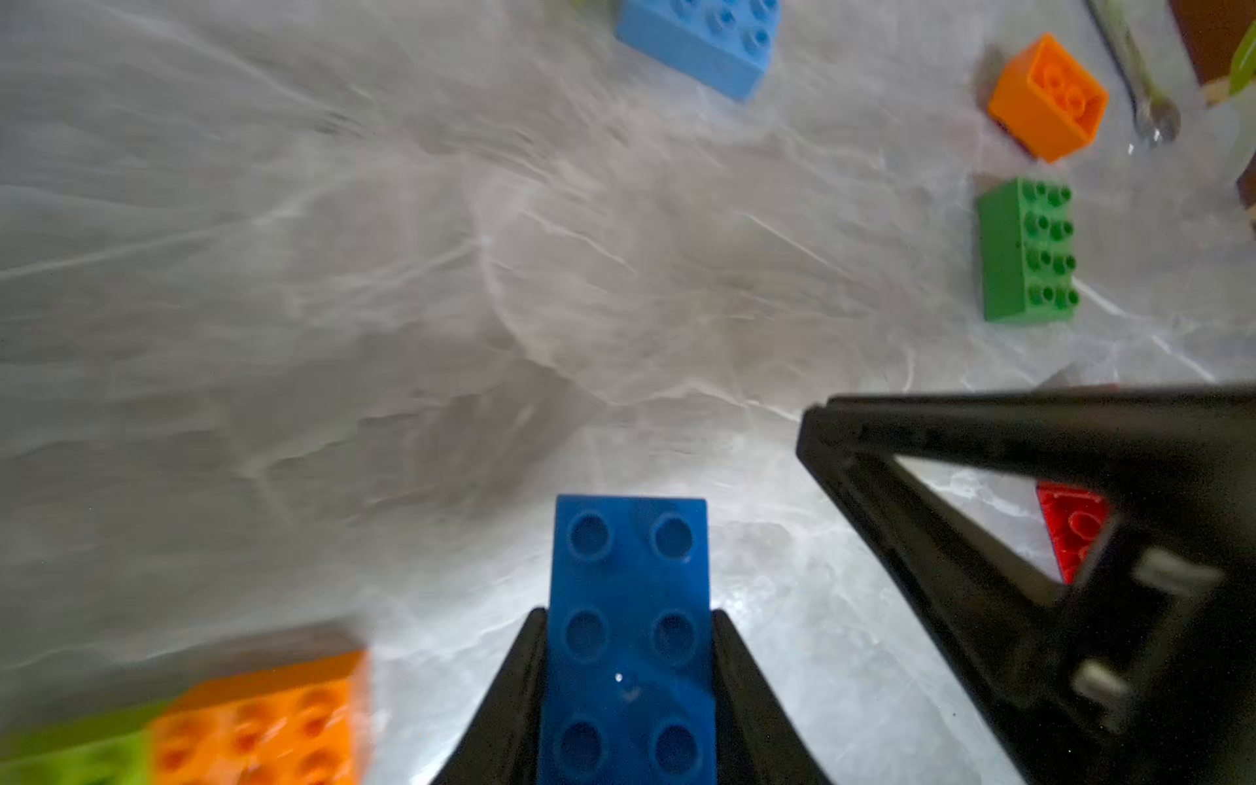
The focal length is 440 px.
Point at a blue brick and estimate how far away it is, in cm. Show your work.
Pixel: (630, 701)
Opposite edges: (547, 640), (710, 640)
Size in the image = 710 - 547 = 163 px
Actual size ~ 3.0 cm
Distance from the camera = focal length * actual size / size in the image = 440 * 3.0 / 163 = 8.1 cm
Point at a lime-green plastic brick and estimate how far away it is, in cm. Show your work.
Pixel: (1022, 210)
Opposite edges: (1024, 179), (1033, 322)
Size in the image = sqrt((1033 - 1024)**2 + (322 - 179)**2) = 143 px
Actual size ~ 6.6 cm
Distance from the camera = focal length * actual size / size in the image = 440 * 6.6 / 143 = 20.3 cm
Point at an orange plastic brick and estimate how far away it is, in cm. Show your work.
Pixel: (1048, 102)
Opposite edges: (1009, 63), (1089, 143)
Size in the image = sqrt((1089 - 1009)**2 + (143 - 63)**2) = 113 px
Actual size ~ 5.6 cm
Distance from the camera = focal length * actual size / size in the image = 440 * 5.6 / 113 = 21.8 cm
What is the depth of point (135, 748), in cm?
11.6
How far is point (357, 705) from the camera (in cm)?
13.4
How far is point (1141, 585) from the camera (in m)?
0.065
